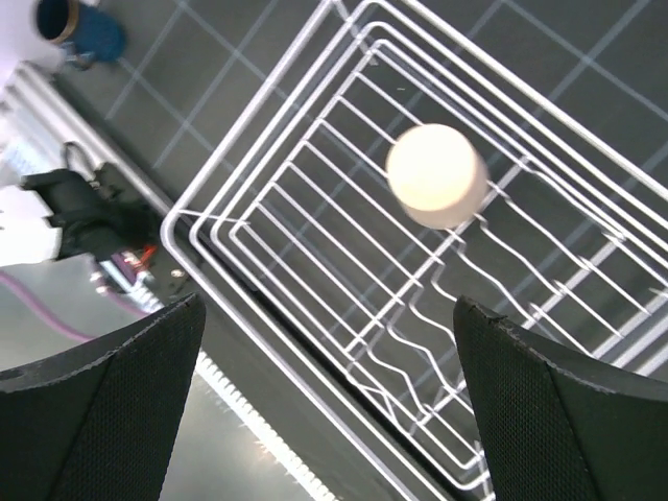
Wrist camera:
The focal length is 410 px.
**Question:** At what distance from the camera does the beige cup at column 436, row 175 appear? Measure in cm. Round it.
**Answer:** Roughly 28 centimetres.

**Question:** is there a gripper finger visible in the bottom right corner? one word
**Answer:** Yes

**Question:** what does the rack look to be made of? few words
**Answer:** White-coated metal wire

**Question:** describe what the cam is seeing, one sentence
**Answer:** A view past two dark gripper fingers of a white wire rack on a dark surface, with a pale beige rounded object on it and blurry clutter off to the left.

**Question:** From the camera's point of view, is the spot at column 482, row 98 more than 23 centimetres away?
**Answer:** Yes.

